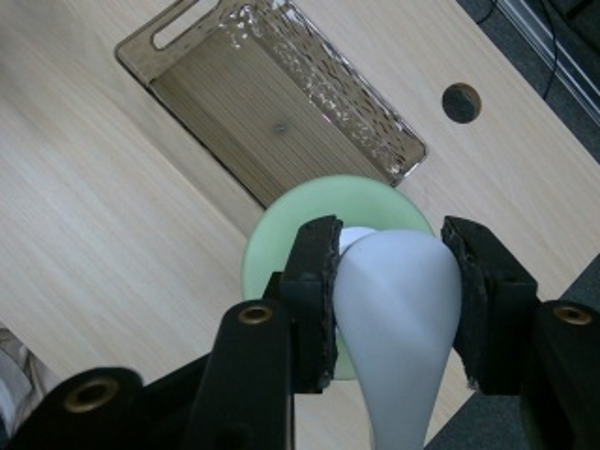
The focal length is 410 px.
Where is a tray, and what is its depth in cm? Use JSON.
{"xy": [255, 83], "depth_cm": 44.8}
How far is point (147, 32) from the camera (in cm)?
36.7
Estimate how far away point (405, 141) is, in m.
0.413
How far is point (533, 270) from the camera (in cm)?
47.9
